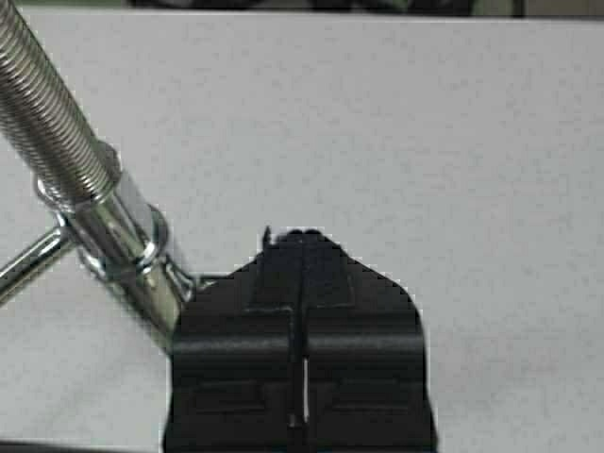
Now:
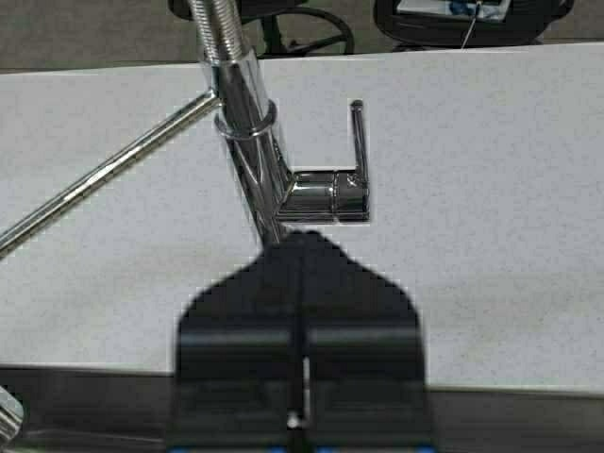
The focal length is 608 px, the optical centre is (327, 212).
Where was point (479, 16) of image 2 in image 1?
out of view
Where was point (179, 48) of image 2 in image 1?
out of view
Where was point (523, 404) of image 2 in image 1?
out of view
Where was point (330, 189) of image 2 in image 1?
hidden
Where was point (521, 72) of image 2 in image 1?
[500, 63]
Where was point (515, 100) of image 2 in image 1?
[491, 101]
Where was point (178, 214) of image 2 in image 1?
hidden
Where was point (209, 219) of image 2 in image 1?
hidden
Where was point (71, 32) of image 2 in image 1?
out of view
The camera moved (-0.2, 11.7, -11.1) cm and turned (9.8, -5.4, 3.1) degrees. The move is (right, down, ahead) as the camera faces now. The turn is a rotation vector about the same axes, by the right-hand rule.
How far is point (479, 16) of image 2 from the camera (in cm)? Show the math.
Same point in image 1: out of view, so can't triangulate
Depth by eye ≈ 140.4 cm
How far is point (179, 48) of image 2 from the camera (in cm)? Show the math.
Same point in image 1: out of view, so can't triangulate
Depth by eye ≈ 218.5 cm
